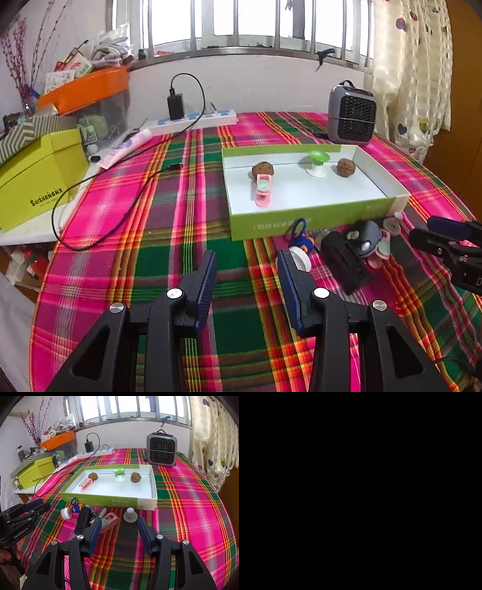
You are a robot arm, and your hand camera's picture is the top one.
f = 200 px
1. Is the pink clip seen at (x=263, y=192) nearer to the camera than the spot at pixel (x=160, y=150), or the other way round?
The pink clip seen at (x=263, y=192)
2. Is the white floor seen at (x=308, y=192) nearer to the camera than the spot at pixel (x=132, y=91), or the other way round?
The white floor seen at (x=308, y=192)
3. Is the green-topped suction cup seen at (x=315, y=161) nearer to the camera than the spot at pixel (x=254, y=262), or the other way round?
The spot at pixel (x=254, y=262)
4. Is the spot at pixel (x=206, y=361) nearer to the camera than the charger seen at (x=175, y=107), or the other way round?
The spot at pixel (x=206, y=361)
